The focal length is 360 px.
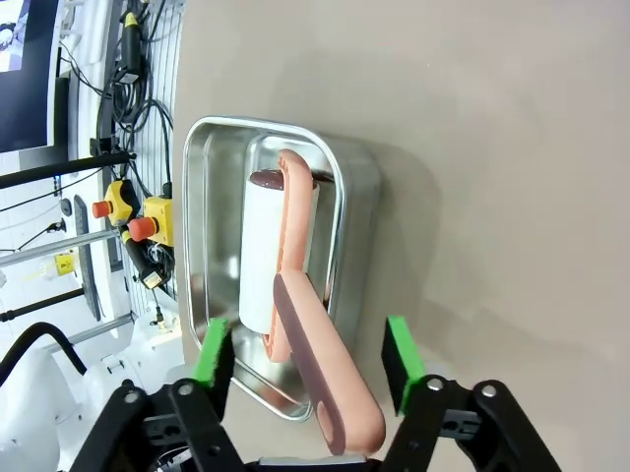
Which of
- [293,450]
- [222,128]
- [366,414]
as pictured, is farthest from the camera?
[293,450]

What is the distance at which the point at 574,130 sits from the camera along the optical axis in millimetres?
130

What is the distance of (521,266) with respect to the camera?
16.2 cm

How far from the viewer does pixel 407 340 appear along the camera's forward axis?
0.409 feet

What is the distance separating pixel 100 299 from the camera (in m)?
0.987

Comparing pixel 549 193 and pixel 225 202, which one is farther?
pixel 225 202

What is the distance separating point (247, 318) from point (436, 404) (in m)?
0.166

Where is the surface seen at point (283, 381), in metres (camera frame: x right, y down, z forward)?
(-0.024, 0.102, 0.248)

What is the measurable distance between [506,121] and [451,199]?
0.051 metres

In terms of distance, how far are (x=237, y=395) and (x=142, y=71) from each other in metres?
0.622

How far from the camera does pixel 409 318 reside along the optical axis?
0.211m

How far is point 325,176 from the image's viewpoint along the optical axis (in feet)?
0.725

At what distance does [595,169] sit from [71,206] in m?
1.351

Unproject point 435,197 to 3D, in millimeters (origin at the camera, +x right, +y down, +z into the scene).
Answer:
(64, -24, 185)

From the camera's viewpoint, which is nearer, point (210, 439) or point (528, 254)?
point (210, 439)

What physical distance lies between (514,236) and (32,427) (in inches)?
26.70

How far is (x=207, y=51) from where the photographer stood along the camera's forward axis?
10.69 inches

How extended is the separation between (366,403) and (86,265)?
3.794 ft

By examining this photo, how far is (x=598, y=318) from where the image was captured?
0.454 ft

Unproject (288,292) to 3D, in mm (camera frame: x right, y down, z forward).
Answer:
(-13, 25, 174)

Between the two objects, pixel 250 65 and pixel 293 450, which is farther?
pixel 293 450

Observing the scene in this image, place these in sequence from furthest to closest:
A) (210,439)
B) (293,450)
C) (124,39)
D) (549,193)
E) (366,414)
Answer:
(124,39) → (293,450) → (549,193) → (366,414) → (210,439)

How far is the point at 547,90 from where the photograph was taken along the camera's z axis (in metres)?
0.134
